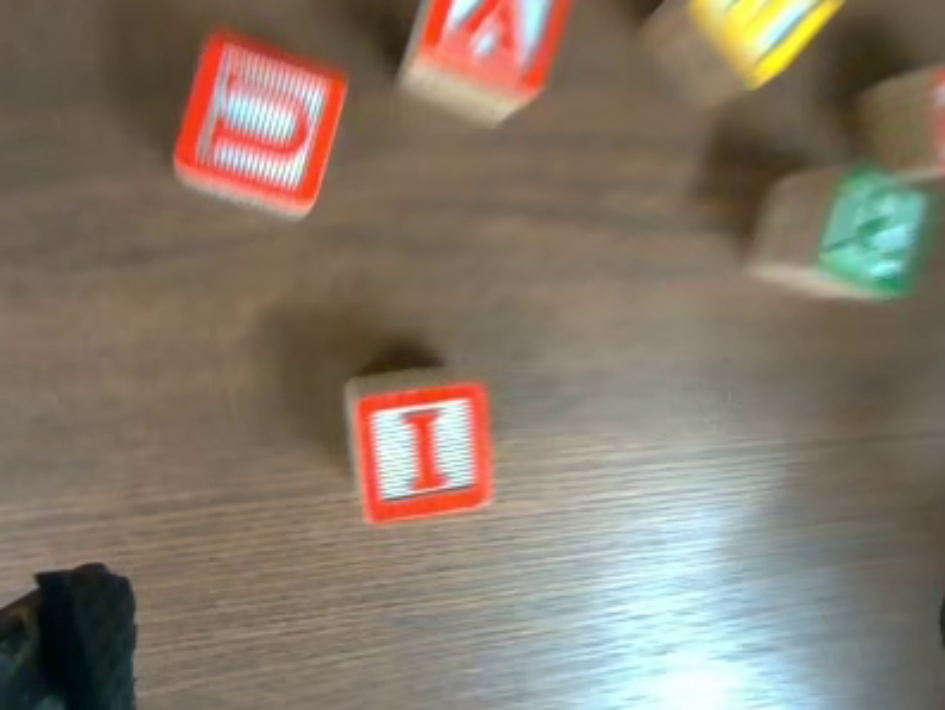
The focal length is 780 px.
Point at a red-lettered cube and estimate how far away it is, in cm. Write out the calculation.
Position in the image: (267, 98)
Endpoints: (237, 199), (281, 53)
Size in the image = sqrt((281 - 237)^2 + (199 - 53)^2) = 152 px
Actual size ≈ 3.3 cm
Depth = focal length * actual size / size in the image = 780 * 3.3 / 152 = 16.9 cm
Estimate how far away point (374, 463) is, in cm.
17.9
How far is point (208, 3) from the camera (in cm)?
18.7
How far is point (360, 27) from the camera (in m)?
0.20
